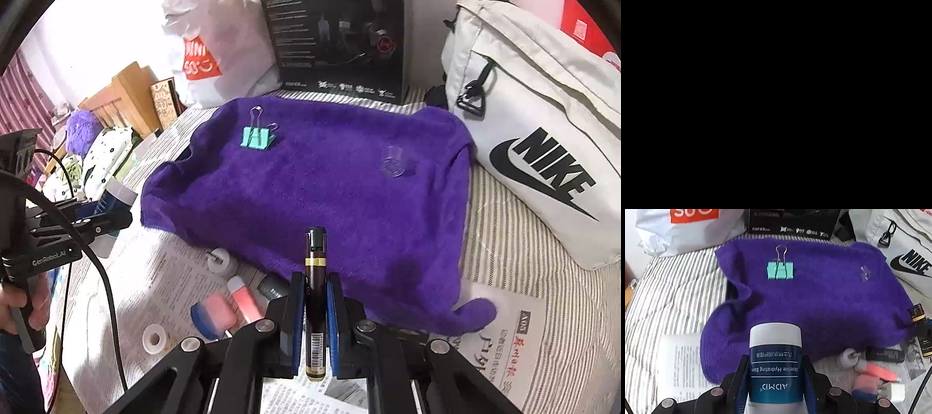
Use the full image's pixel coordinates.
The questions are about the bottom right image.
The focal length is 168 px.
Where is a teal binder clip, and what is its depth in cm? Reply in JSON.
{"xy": [780, 270], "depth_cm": 26.5}
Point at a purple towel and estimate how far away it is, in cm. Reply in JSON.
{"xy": [819, 302], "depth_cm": 25.4}
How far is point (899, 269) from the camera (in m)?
0.320
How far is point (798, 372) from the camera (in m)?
0.094
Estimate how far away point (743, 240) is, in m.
0.274
